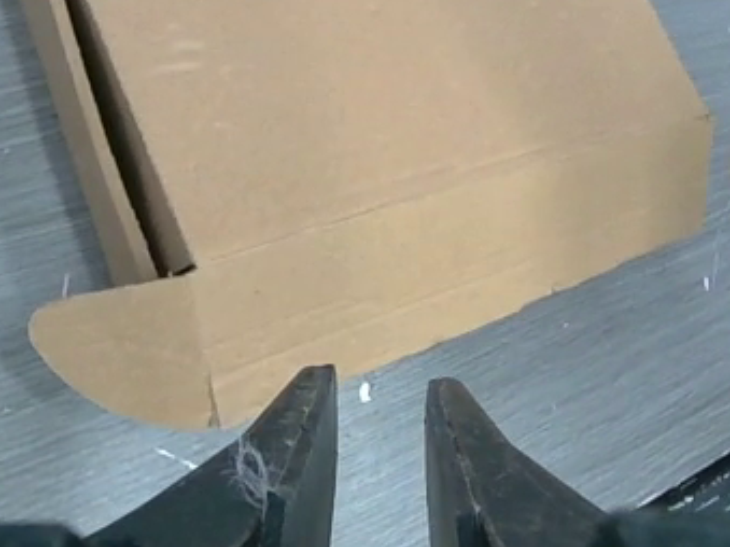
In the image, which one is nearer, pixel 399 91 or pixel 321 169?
pixel 321 169

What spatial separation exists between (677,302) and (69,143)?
0.338 m

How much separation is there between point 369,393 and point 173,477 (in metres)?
0.096

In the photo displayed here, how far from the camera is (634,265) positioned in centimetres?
47.3

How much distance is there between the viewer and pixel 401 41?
12.91 inches

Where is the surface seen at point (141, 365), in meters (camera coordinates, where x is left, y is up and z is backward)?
(0.072, -0.030, -0.274)

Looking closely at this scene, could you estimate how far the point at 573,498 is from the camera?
0.088 metres

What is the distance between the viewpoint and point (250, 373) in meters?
0.286

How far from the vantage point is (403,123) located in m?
0.316

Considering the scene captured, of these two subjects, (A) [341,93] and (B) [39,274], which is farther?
(B) [39,274]

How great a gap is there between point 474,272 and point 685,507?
0.231 meters

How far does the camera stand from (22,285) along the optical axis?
331 mm

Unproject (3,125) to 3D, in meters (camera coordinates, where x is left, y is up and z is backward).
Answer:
(0.143, 0.058, -0.336)

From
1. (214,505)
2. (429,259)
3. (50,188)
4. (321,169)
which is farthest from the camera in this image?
(50,188)

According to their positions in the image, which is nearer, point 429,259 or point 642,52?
point 429,259

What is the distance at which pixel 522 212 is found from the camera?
337mm

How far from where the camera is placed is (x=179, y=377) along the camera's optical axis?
27.8cm

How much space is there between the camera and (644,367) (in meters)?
0.465

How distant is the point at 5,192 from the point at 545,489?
0.970 ft

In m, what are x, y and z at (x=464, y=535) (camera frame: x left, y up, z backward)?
(-0.009, -0.024, -0.078)

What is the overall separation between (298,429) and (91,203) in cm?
24.9

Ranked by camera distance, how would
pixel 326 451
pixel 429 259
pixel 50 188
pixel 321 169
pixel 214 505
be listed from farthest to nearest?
pixel 50 188 → pixel 429 259 → pixel 321 169 → pixel 326 451 → pixel 214 505

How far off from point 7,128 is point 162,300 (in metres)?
0.124
